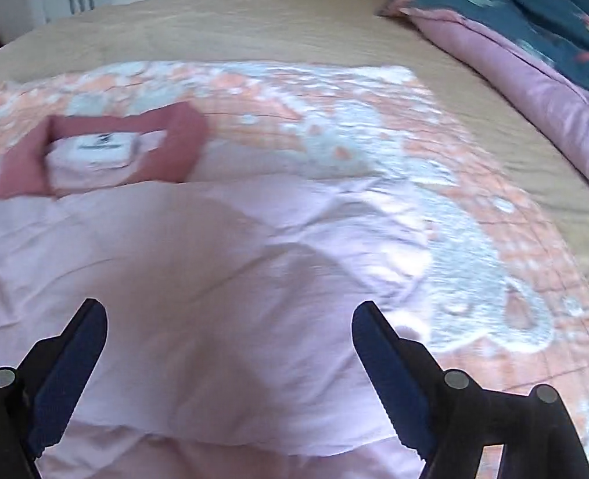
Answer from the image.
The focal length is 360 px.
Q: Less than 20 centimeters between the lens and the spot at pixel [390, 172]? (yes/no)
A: No.
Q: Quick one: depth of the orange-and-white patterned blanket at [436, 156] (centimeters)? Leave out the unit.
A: 38.7
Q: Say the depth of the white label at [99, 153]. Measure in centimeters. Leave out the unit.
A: 31.8
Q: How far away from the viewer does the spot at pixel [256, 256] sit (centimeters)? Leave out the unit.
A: 20.3
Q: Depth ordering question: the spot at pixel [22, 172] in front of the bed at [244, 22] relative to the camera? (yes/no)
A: Yes.
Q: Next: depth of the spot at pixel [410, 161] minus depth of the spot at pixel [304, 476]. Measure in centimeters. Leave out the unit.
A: 23.0
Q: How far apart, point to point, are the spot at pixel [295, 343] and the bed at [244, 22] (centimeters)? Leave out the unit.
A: 89.9
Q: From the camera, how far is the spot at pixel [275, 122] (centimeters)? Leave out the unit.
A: 41.5
